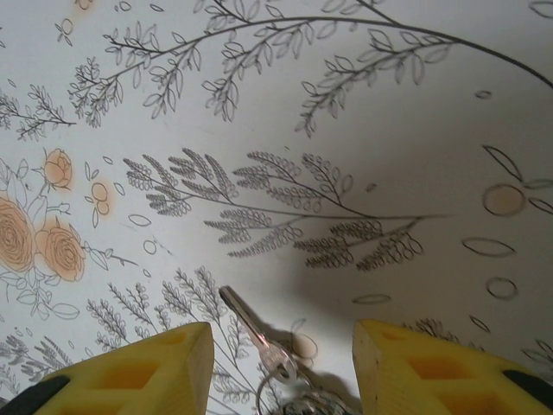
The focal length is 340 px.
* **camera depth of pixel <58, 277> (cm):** 16.1
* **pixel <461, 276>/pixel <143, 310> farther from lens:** pixel <143, 310>
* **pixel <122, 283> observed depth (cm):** 14.3
